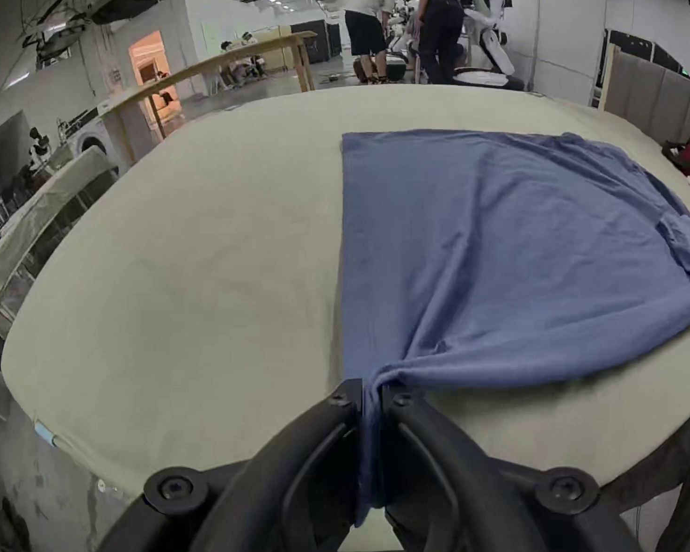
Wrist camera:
Question: Which one is more in the foreground, the point at column 587, row 176 or the point at column 163, row 170?
Answer: the point at column 587, row 176

Question: Which one is more in the foreground, the point at column 451, row 66 or the point at column 178, row 90?
Answer: the point at column 451, row 66

Question: Which one is more in the foreground, the point at column 457, row 222 or the point at column 283, row 161?
Answer: the point at column 457, row 222

Question: Guess how far the point at column 513, row 116 is from the lens. (in millimetres) A rough figure will do.
Answer: around 491mm

Question: Measure the straight-line distance from the point at column 451, row 66 to the point at column 163, row 170. (in millimetres) A rough figure will do.
Answer: around 2566mm

Question: how far between the point at column 457, row 222 and the point at column 587, row 176
(in millimetres) A rough figure will do.
Answer: around 263mm

